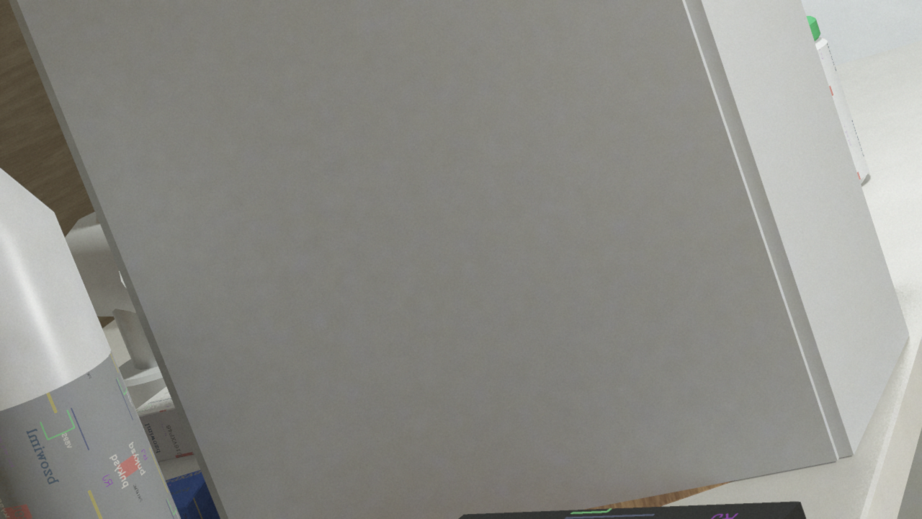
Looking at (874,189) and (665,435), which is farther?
(874,189)

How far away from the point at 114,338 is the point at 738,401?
104.5cm

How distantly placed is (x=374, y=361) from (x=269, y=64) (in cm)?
16.3

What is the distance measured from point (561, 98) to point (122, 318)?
68.2 centimetres

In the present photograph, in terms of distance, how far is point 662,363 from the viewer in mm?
1009

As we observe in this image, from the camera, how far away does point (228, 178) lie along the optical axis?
1064 mm

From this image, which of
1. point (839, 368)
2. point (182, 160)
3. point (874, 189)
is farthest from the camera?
point (874, 189)

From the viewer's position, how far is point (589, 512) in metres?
0.943

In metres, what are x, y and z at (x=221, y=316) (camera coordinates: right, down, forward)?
(-0.127, 0.030, 1.094)

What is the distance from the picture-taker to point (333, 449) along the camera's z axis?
3.596 feet

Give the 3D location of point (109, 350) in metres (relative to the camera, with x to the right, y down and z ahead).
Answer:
(-0.182, 0.047, 1.062)

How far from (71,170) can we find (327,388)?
3.713 metres

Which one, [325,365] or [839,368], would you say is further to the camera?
[325,365]

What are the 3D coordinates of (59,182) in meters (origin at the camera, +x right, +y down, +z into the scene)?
(-0.911, -0.174, 4.663)

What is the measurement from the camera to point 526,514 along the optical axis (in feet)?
3.187

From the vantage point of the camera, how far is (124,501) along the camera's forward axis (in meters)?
1.042

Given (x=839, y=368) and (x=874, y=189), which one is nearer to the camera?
(x=839, y=368)

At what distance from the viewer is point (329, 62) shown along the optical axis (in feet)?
3.347

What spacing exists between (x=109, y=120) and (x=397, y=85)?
0.168 m

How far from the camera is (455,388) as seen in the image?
1.056 metres

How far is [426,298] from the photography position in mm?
1045

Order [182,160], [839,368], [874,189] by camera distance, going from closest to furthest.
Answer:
[839,368]
[182,160]
[874,189]

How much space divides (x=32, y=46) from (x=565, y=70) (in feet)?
0.973
